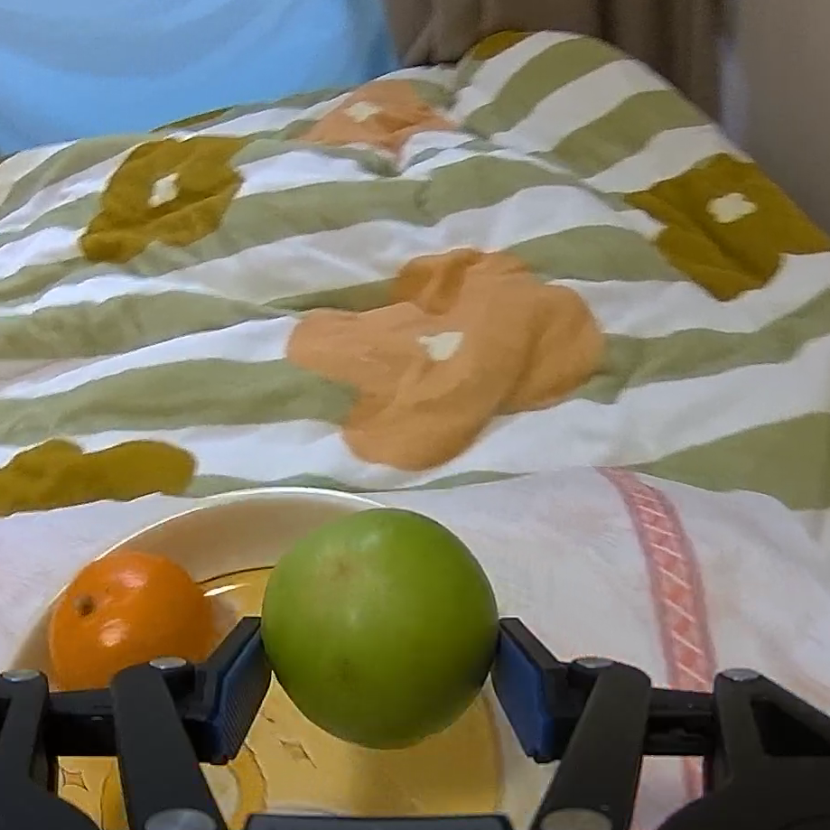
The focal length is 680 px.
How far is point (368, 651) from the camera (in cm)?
11.4
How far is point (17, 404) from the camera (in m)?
0.664
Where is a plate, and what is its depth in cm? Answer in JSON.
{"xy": [222, 518], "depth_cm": 24.3}
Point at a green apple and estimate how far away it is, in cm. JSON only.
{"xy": [380, 627], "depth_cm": 11.4}
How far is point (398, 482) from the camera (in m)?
0.512
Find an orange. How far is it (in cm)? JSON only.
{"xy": [132, 618], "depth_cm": 19.6}
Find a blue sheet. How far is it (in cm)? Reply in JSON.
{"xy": [114, 35], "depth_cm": 106.1}
